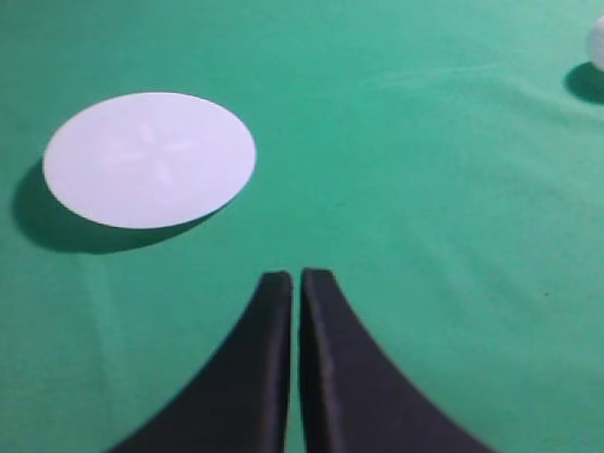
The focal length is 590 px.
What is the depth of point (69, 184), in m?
0.320
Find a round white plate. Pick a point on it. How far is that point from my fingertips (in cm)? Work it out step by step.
Where the fingertips would meet: pixel (298, 316), depth: about 12.0 cm
Round white plate: pixel (144, 161), depth: about 33.7 cm
Ahead = object depth - fingertip depth = 33.7 - 12.0 = 21.7 cm
Right of the fingertips: about -8.3 cm
Down from the fingertips: about -3.1 cm
Total distance = sqrt(ahead^2 + right^2 + down^2) = sqrt(21.7^2 + (-8.3)^2 + (-3.1)^2) = 23.4 cm
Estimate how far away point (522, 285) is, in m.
0.263
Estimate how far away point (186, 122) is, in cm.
36.3
